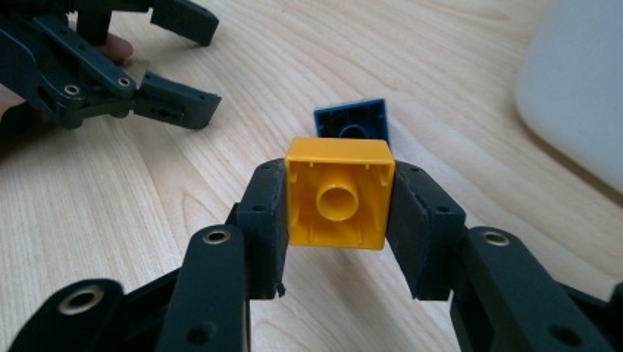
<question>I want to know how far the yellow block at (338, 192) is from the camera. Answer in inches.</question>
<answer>4.0 inches.</answer>
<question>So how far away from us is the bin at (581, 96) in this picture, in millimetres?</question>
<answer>116 millimetres.</answer>
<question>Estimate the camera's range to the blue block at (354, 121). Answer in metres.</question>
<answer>0.145 metres.</answer>
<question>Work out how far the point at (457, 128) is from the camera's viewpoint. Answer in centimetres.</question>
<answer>16.2 centimetres.</answer>
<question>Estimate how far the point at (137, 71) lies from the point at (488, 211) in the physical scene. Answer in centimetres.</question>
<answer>23.8 centimetres.</answer>
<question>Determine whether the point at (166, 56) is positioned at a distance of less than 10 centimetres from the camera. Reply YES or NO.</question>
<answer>NO.</answer>
